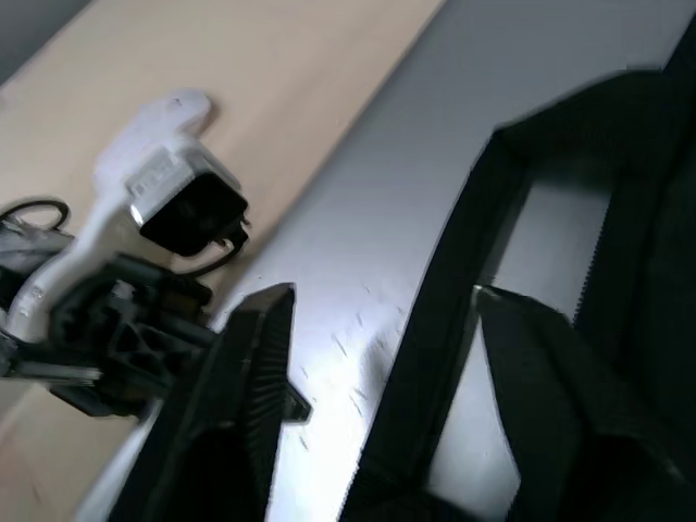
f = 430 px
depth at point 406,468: 11.2 cm
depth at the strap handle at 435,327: 12.7 cm
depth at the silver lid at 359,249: 15.5 cm
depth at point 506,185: 14.3 cm
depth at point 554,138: 14.0 cm
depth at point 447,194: 15.1 cm
